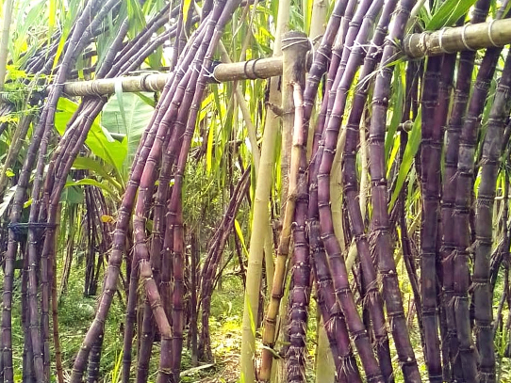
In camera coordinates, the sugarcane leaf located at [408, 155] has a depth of 1.95 m.
